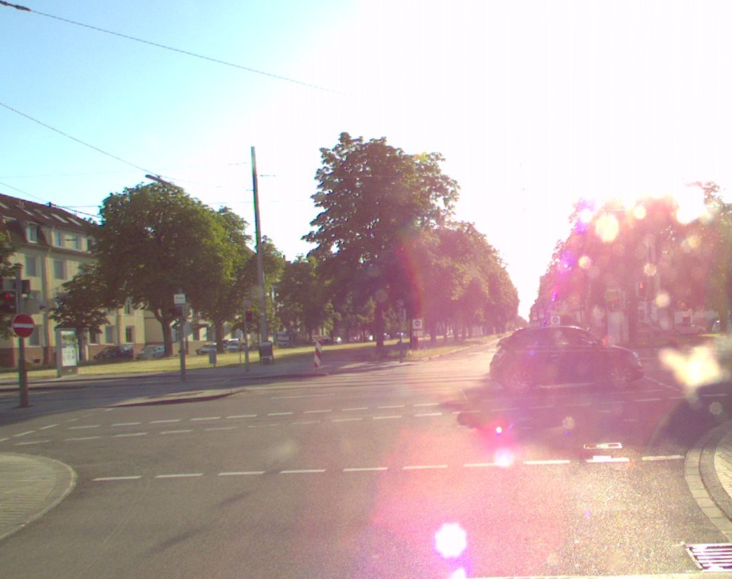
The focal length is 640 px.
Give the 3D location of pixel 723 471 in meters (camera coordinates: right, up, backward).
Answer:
(3.56, -1.80, -5.72)

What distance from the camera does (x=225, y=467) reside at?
8246mm

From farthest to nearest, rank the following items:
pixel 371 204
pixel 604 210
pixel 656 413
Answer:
pixel 604 210, pixel 371 204, pixel 656 413

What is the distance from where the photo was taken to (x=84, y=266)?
68178 millimetres

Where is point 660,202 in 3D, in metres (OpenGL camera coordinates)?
(15.19, 4.62, -31.08)

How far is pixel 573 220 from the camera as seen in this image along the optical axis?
44.1 m

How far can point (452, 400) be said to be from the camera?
1373 cm

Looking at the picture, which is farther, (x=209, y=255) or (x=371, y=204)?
(x=209, y=255)

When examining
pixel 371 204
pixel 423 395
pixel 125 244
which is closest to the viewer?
pixel 423 395

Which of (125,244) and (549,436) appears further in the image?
(125,244)

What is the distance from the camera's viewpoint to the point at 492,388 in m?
13.6

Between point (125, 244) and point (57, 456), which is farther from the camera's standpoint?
point (125, 244)

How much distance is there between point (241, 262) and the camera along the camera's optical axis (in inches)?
2983

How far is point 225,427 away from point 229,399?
490 cm

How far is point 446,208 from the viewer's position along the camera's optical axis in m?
50.2

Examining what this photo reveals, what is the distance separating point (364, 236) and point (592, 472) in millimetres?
33112

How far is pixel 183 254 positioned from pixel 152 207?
614cm

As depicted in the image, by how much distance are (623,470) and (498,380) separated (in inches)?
292

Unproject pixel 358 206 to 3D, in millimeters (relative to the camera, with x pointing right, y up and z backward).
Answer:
(-53, 4637, -38460)

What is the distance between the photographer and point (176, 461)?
347 inches

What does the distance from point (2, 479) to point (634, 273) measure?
30.4 meters

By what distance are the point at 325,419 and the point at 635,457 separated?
253 inches

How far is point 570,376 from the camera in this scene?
13573 mm
